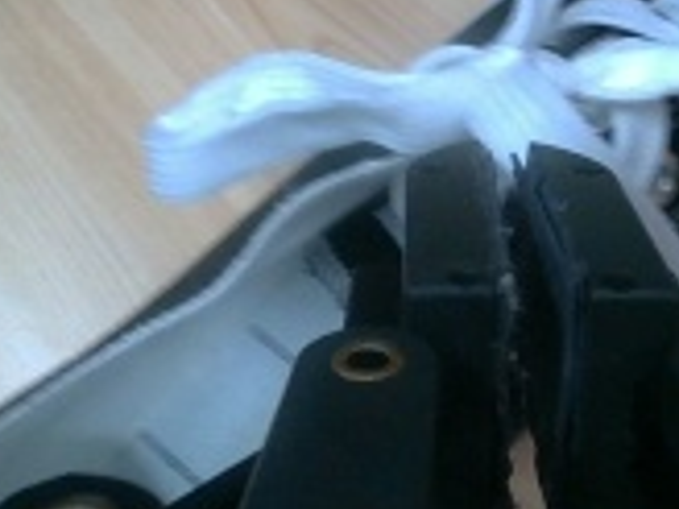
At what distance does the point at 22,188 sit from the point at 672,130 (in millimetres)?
166

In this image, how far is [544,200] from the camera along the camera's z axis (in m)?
0.09

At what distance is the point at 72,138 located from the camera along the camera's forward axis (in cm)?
24.5

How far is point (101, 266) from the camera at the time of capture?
22.7cm

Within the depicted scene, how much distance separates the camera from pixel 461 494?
3.32 inches

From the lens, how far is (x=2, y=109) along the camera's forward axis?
0.25 meters

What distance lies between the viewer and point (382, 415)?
67 millimetres

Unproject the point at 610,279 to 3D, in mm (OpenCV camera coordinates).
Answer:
(24, 2, 78)

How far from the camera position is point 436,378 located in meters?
0.07

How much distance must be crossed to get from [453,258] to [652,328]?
0.02m

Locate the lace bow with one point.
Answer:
(449, 88)

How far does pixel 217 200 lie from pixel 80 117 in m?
0.05

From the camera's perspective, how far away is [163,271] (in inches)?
8.77

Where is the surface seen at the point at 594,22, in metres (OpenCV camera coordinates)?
(0.048, -0.044, 0.164)

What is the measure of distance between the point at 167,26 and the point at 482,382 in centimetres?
19.8
